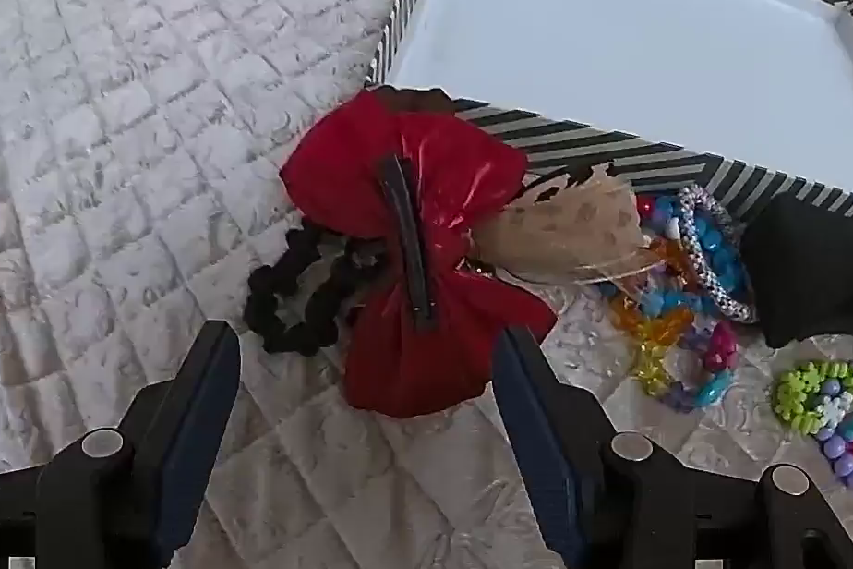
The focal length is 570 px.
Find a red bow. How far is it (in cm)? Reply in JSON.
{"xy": [418, 354], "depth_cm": 16.2}
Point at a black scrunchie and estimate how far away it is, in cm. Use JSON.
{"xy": [270, 283], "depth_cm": 20.2}
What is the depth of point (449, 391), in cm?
16.0
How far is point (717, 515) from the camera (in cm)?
6.2
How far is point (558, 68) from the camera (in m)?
0.281
